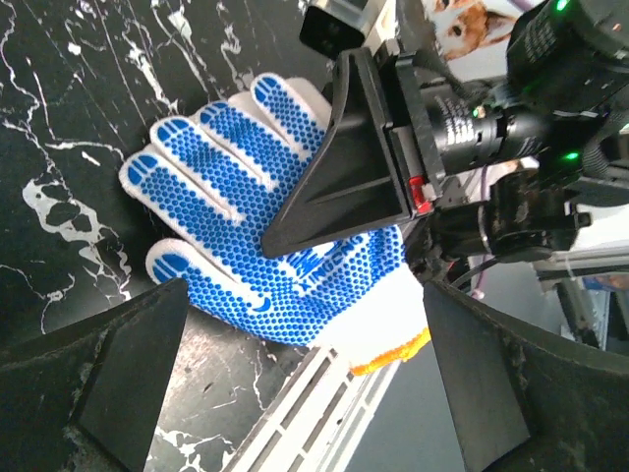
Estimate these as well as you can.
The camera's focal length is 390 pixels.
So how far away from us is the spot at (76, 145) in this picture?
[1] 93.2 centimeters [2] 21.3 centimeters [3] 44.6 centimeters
2
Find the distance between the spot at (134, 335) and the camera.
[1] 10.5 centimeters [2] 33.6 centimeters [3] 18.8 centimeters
1
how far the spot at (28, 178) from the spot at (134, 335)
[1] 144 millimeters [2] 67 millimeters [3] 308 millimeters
1
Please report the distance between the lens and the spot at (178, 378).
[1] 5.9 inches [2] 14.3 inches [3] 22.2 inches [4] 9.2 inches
4
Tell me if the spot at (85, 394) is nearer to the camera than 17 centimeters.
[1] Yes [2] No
1
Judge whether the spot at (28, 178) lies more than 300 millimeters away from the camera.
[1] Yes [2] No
2
